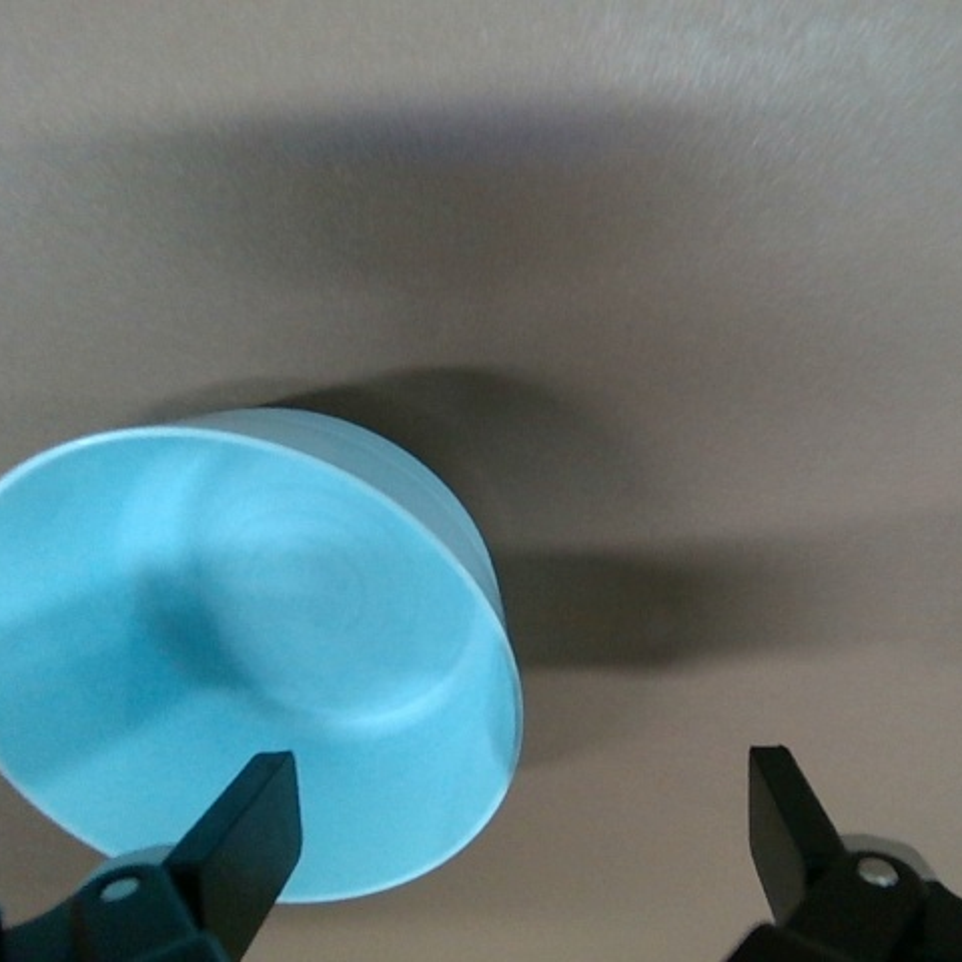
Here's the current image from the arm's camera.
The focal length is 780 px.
The side offset from the fingertips to the blue bowl @ (231,672) works out to 83 mm to the left.
Moving straight along its axis, the tool tip reaches the level of the blue bowl @ (231,672) after 49 mm.
